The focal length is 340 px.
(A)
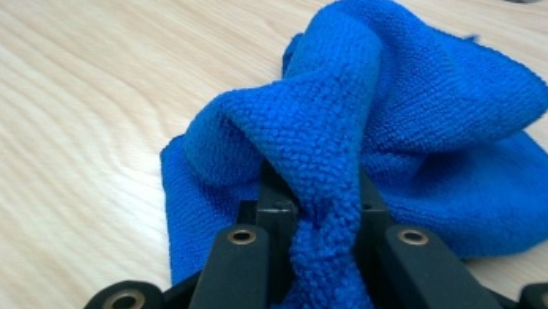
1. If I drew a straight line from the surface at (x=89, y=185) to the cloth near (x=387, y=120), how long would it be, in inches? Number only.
5.3
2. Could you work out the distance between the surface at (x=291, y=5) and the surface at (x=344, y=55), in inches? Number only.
6.7
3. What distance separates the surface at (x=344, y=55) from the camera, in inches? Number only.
3.8
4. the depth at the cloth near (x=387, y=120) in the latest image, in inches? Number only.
4.5
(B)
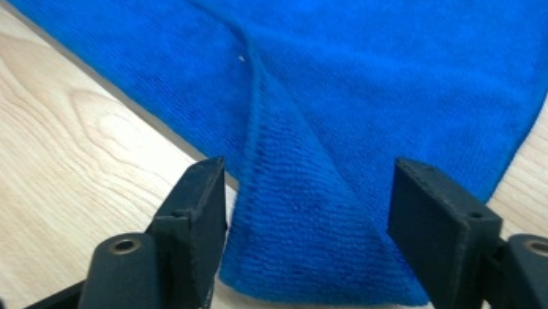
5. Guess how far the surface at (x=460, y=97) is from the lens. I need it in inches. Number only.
6.8
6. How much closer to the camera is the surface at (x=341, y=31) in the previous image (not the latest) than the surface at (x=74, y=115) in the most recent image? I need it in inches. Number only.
1.6
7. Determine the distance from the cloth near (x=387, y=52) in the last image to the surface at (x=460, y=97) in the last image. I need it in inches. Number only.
1.7
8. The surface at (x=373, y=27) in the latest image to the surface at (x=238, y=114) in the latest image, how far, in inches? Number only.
3.7
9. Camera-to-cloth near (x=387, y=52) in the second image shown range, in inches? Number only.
7.2
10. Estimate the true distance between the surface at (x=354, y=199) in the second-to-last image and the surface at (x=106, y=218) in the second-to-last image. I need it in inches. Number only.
4.6
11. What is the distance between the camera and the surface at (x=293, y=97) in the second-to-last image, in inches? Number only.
3.5
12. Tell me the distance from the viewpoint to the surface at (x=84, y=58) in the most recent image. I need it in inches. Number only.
6.5
